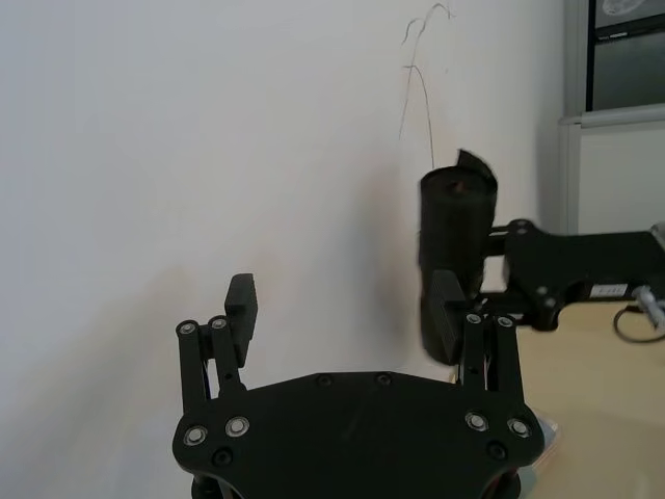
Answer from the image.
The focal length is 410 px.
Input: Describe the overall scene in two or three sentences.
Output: A black two-fingered gripper is open in the foreground, facing a plain white wall. To the right, another black robotic arm reaches in and holds a dark, roughly cylindrical object upright. A tan surface and part of a framed window or panel are visible at the right side.
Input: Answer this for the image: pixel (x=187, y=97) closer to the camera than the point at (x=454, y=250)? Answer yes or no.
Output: yes
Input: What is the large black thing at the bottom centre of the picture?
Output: A robot gripper
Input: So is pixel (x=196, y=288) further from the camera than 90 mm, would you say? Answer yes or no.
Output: yes
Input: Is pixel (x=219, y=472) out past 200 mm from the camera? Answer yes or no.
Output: no
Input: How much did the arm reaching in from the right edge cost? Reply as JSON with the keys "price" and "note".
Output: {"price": null, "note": "The price can't be told from the photo."}
